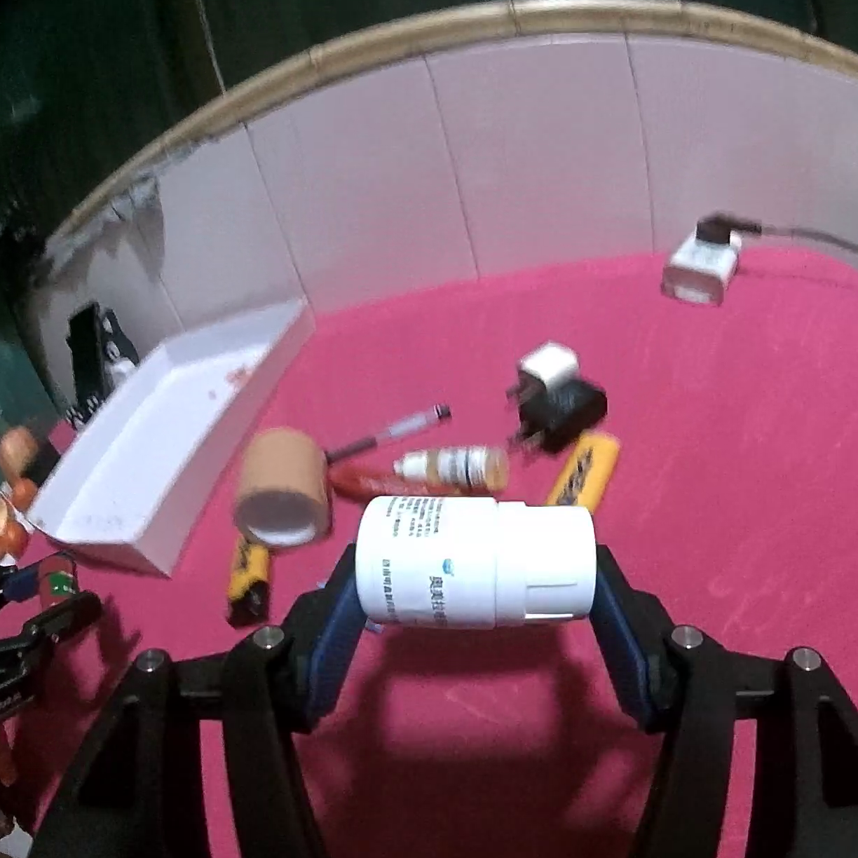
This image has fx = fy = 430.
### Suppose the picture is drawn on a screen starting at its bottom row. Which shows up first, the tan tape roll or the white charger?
the tan tape roll

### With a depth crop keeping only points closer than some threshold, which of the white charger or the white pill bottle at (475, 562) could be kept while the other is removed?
the white pill bottle

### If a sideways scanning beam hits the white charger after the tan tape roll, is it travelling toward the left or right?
right

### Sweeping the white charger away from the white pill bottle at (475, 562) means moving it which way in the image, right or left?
right

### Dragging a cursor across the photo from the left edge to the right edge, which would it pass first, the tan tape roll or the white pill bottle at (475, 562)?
the tan tape roll

